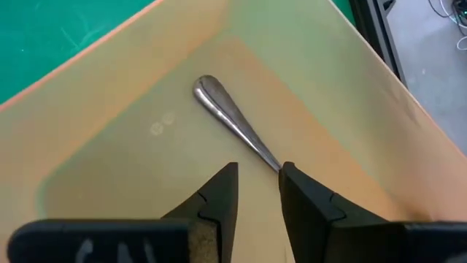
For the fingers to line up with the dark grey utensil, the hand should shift fourteen millimetres to the left.
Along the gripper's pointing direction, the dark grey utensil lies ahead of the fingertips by seventy-three millimetres.
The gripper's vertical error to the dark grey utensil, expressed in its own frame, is four millimetres up.
